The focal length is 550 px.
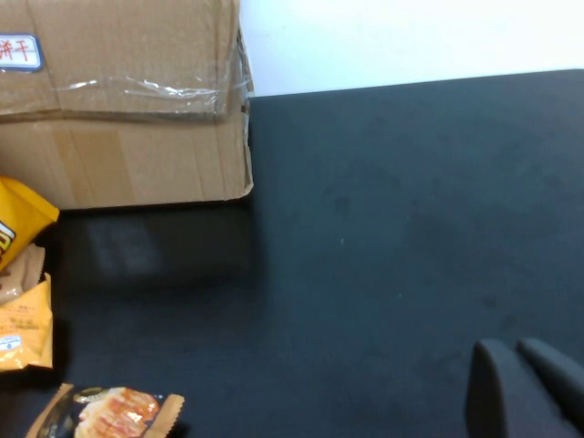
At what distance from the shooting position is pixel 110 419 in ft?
1.087

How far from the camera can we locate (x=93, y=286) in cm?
43.3

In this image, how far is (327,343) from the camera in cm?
38.7

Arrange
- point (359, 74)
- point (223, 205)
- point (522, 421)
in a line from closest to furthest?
point (522, 421), point (223, 205), point (359, 74)

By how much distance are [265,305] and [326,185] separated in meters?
0.148

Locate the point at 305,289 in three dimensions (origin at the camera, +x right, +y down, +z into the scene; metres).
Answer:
(0.011, 0.045, 0.423)

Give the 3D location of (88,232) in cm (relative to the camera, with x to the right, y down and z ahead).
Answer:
(-17.3, 0.1, 47.8)

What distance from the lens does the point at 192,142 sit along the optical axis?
45.6cm

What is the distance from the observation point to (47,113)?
16.84 inches

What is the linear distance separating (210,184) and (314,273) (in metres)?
0.129

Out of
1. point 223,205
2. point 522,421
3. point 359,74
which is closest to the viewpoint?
point 522,421

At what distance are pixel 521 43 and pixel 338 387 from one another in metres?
0.466

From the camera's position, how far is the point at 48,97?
416 mm

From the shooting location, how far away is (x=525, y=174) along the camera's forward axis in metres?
0.512

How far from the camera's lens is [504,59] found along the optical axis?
2.085 feet

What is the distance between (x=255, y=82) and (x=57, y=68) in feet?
0.886

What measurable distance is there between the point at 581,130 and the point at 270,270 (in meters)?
0.356

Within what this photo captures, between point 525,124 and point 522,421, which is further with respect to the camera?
point 525,124

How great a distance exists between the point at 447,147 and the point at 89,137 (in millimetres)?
332

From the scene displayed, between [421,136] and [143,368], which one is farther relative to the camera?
[421,136]

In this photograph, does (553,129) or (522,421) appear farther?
(553,129)

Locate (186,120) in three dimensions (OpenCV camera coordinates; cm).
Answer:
(-8.2, -8.7, 44.0)

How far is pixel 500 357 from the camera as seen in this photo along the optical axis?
105 mm
